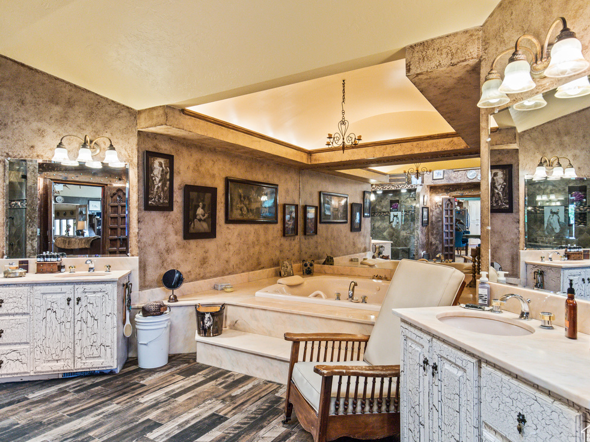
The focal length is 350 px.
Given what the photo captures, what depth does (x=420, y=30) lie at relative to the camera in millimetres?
2082

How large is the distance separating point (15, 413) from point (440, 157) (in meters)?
4.88

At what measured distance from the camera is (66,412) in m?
2.57

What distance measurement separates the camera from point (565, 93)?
159 centimetres

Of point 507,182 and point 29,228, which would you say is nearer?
point 507,182

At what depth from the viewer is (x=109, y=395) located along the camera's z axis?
2.82 m

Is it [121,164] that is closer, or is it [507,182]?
[507,182]

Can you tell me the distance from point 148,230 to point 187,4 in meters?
2.36

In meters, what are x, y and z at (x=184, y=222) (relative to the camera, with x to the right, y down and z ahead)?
(-1.29, 0.02, 4.11)

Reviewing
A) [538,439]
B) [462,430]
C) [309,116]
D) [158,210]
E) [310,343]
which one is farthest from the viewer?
[309,116]

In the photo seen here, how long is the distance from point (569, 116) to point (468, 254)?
2.59m

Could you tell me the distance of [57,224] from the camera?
3.43 metres

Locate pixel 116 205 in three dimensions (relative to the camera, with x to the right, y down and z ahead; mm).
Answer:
(-1845, -159, 3635)

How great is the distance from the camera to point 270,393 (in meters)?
2.91

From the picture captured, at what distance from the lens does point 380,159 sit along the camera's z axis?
4.75 meters

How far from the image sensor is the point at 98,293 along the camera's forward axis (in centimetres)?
315

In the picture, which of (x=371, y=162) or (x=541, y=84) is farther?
(x=371, y=162)

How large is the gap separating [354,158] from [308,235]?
5.42 ft

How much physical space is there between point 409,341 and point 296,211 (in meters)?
4.10

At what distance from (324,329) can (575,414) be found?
2.39 m

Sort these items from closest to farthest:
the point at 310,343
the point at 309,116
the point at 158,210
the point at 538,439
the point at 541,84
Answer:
the point at 538,439 → the point at 541,84 → the point at 310,343 → the point at 158,210 → the point at 309,116

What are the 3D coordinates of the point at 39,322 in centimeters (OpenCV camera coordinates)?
(-219, 87, 304)

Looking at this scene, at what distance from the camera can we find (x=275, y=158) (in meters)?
4.98
